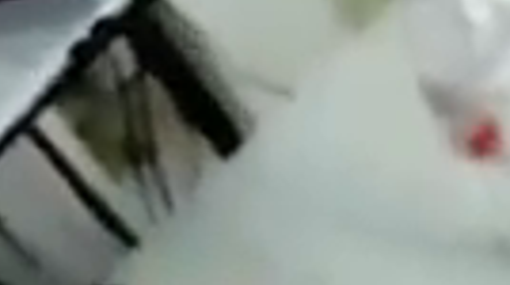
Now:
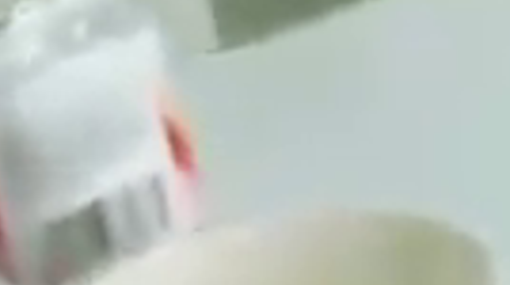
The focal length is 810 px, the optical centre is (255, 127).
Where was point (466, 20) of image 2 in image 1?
out of view
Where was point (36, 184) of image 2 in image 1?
out of view
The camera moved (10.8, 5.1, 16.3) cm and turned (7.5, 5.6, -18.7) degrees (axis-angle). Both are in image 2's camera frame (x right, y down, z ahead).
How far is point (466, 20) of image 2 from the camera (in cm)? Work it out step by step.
Match in image 1: out of view, so can't triangulate
Depth: about 49.3 cm
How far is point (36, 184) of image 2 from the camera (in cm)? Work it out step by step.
Match in image 1: out of view, so can't triangulate
Depth: about 16.0 cm
